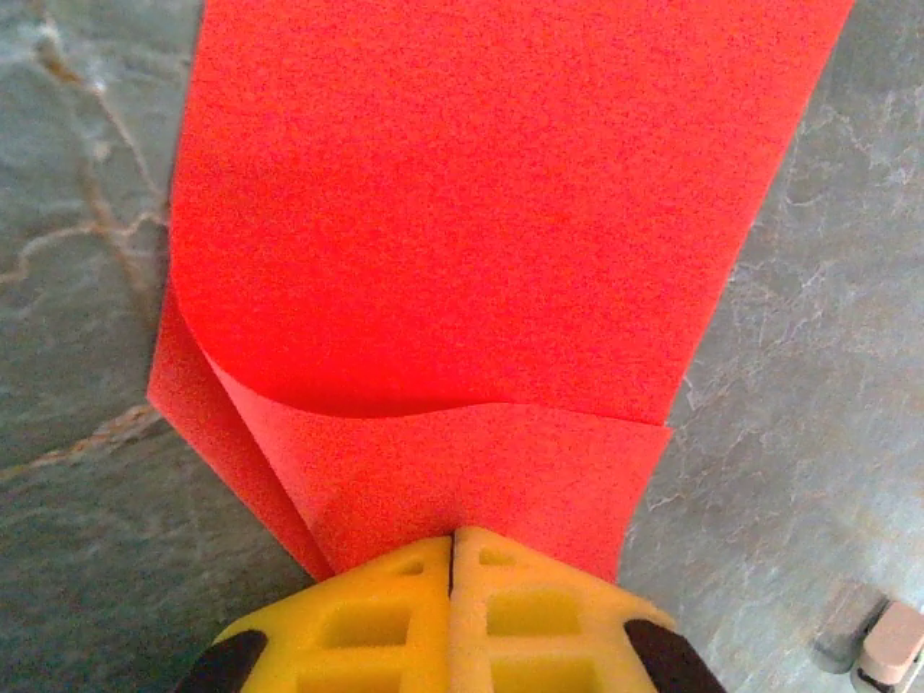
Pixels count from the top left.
Straight-line distance, gripper fingertips to the red sheet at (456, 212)? -> 5.6 centimeters
